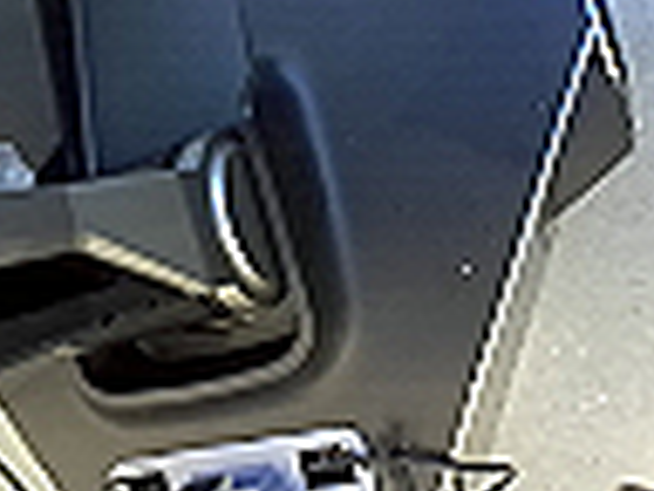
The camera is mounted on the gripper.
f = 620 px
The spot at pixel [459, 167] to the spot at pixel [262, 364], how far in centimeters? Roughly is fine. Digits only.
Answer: 19
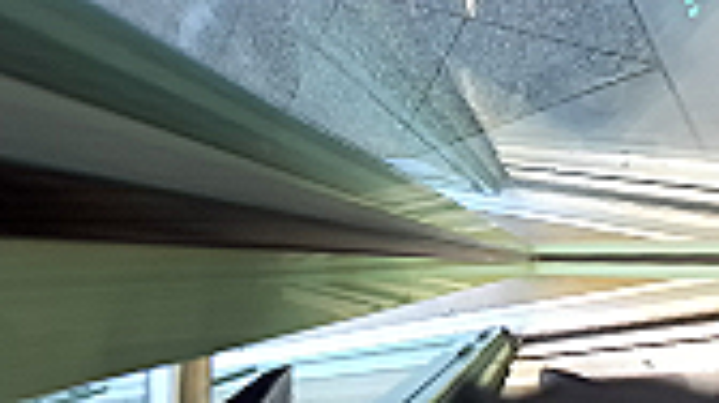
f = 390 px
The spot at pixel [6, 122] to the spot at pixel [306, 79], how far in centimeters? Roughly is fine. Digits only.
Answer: 137
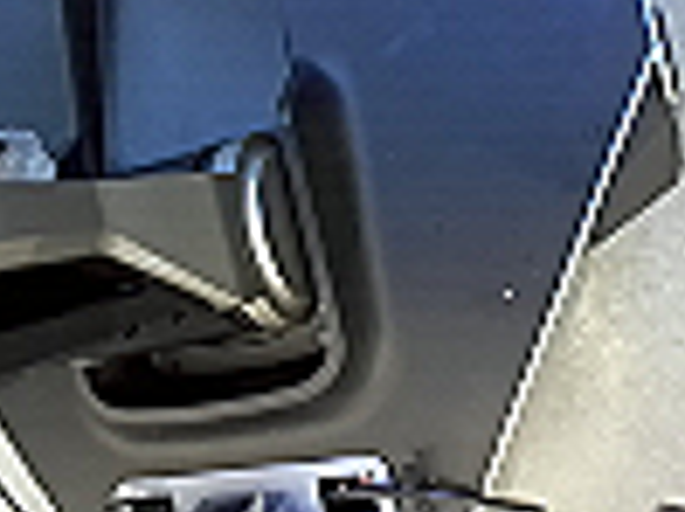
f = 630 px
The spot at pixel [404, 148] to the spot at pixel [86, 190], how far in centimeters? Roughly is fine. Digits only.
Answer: 19
